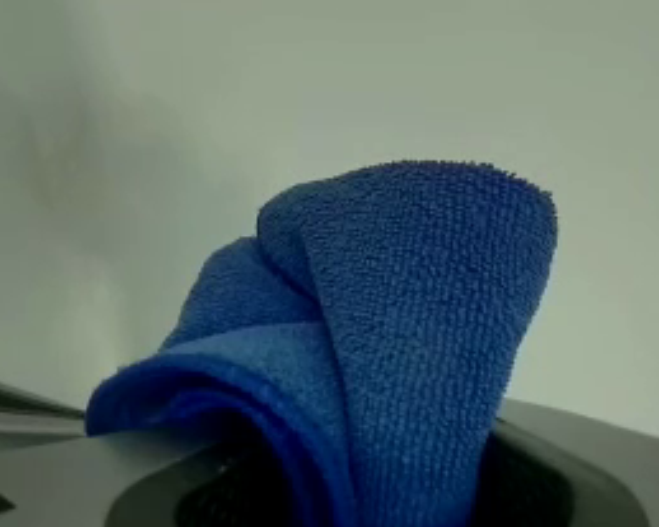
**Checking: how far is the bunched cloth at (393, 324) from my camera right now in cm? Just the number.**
7.5

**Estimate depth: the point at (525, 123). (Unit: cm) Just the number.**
27.7

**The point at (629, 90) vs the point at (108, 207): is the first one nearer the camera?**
Yes.

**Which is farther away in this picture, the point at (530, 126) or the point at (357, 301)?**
point at (530, 126)

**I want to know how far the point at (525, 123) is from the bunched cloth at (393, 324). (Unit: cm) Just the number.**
28.0

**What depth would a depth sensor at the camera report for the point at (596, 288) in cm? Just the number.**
30.8

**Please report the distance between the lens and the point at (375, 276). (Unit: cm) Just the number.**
8.0

